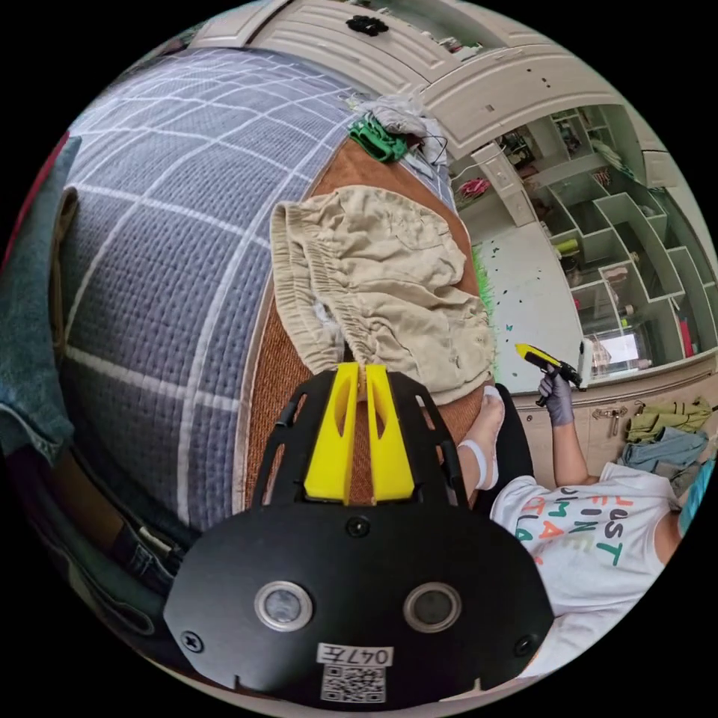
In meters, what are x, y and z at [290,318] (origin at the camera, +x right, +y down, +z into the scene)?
(-0.124, -0.081, 0.354)

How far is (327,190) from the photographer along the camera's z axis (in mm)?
494

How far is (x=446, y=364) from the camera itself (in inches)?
24.38

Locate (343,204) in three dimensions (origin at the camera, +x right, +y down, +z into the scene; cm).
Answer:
(-4.7, -43.4, 47.2)

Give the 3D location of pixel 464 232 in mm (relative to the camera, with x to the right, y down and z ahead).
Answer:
(689, -883, 1147)

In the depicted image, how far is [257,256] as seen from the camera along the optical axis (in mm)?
344

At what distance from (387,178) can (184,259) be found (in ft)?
2.952

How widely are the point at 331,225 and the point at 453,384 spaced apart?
1.854 ft

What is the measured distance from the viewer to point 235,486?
25.3cm

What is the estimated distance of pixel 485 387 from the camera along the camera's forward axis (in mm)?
798

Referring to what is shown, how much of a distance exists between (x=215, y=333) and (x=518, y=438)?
112.2cm

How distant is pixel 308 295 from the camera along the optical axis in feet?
1.251

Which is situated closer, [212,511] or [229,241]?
[212,511]

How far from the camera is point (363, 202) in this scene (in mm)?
510

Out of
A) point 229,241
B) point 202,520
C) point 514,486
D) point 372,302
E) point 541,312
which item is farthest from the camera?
point 541,312

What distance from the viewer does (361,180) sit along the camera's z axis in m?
0.604

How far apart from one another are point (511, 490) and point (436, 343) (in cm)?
60.7

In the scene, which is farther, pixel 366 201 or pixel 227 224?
pixel 366 201

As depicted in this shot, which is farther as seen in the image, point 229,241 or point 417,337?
point 417,337

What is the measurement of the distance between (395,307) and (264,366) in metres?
0.324

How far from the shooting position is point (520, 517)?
1.392ft

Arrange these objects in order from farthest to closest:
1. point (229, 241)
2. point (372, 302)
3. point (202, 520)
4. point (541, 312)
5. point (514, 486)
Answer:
point (541, 312)
point (514, 486)
point (372, 302)
point (229, 241)
point (202, 520)

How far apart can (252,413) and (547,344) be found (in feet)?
8.786
